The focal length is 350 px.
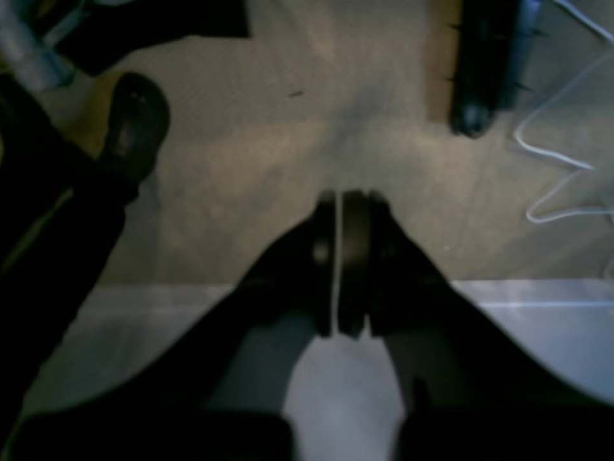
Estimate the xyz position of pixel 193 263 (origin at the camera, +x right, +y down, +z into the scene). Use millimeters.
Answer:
(-359, 106, 1167)

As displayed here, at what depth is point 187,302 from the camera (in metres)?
1.21

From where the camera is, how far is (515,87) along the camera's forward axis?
60.7 centimetres

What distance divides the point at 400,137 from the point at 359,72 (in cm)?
17.4

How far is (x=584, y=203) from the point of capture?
84.3cm

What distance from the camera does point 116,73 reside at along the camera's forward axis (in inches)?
29.29

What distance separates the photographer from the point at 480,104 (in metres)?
0.64

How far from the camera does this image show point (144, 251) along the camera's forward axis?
45.46 inches

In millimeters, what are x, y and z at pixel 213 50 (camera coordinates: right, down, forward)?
(-175, -345, 692)

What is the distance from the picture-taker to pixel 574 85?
2.122 ft

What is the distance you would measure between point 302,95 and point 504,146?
1.558 feet

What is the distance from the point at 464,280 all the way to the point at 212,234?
81.5cm

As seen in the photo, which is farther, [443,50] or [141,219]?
[141,219]

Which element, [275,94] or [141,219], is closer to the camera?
[275,94]

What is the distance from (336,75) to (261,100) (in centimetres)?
16.8

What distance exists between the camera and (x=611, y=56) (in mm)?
600

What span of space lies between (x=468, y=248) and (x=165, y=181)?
86.5cm

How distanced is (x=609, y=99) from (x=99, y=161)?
3.548ft

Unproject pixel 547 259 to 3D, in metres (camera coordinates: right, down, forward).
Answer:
(0.750, 0.091, 1.000)

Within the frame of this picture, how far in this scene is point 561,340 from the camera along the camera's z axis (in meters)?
0.94

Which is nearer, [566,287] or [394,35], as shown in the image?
[394,35]
